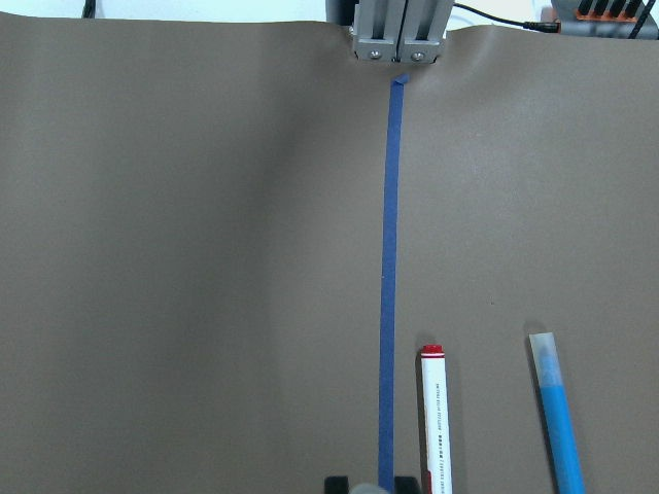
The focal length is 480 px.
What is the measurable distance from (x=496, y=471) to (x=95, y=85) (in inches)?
16.09

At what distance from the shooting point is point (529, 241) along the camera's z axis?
344 mm

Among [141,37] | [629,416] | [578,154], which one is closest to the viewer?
[629,416]

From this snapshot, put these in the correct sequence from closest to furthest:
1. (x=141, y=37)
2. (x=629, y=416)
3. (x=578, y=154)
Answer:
(x=629, y=416) → (x=578, y=154) → (x=141, y=37)

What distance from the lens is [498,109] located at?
363 millimetres

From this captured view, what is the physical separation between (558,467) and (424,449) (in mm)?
86

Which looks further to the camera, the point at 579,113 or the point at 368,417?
the point at 579,113

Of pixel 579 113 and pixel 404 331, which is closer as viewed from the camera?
pixel 404 331

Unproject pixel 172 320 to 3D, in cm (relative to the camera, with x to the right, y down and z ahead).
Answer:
(-11.2, 5.4, 33.8)

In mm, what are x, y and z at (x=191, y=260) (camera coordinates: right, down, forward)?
(-101, 11, 346)

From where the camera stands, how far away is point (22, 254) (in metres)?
0.349

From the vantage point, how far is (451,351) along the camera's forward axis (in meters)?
0.331

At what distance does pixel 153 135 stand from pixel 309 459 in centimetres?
26.3

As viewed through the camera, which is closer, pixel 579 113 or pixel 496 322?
pixel 496 322

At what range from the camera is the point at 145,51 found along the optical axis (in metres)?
0.377

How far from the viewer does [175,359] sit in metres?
0.333

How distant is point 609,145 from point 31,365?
1.477 ft

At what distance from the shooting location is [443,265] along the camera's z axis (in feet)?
1.122

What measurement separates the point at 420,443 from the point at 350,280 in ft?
0.392

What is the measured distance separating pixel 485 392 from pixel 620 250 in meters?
0.142

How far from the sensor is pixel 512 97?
1.195ft

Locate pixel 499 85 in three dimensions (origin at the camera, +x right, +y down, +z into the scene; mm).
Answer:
(131, -123, 366)

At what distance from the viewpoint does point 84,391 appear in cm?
33.0
